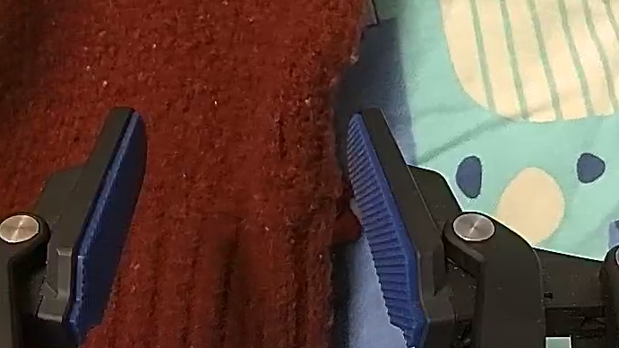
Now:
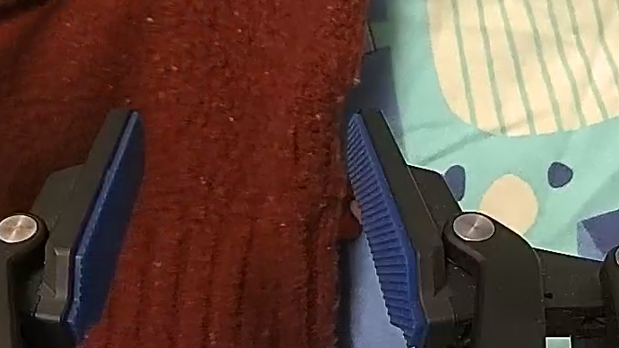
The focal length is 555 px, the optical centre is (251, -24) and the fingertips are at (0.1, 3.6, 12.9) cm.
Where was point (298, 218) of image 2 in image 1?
[285, 222]
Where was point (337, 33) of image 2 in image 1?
[330, 4]
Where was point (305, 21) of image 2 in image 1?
out of view
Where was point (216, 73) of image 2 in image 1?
[199, 51]
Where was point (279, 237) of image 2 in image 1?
[264, 243]
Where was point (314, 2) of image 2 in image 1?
out of view
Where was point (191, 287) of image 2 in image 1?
[170, 294]
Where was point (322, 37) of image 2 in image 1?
[314, 9]
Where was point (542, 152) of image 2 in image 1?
[570, 140]
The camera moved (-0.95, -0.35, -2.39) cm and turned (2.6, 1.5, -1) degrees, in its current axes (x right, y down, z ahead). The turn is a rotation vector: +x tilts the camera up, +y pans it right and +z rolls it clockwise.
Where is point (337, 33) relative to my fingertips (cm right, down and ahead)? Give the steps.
In image 1: (330, 4)
Lens distortion: small
Corrected for the turn = (330, 4) rotated by (-2.6, -1.5, 1) degrees = (315, 30)
Disparity in x = 315 - 337 = -22 px
Pixels from centre = 315 - 251 = 64 px
Depth = (focal length * move right - pixels from centre * move ahead) / disparity = (555 * (-0.95) - 64 * (-2.39)) / (-22) = (-527.25 - (-152.96)) / (-22) = -374.29 / (-22) = 17.0 cm
Right of the camera = (x - centre x) * depth / focal length = (337 - 251) * 17.0 / 555 = 2.6 cm
Down from the camera = (y - centre y) * depth / focal length = (33 - (-24)) * 17.0 / 555 = 1.7 cm
Offset = (right, down, depth) - fingertips = (2.6, 1.7, 17.0) - (0.1, 3.6, 12.9) = (2.5, -1.9, 4.1) cm
Between the fingers? no
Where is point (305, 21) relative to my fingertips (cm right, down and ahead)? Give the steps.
In image 1: out of view, so can't triangulate
Estimated depth ≈ 19.1 cm
Right of the camera = (x - centre x) * depth / focal length = (305 - 251) * 19.1 / 555 = 1.9 cm
Down from the camera = (y - centre y) * depth / focal length = (21 - (-24)) * 19.1 / 555 = 1.5 cm
Offset = (right, down, depth) - fingertips = (1.9, 1.5, 19.1) - (0.1, 3.6, 12.9) = (1.8, -2.1, 6.2) cm
Between the fingers? no
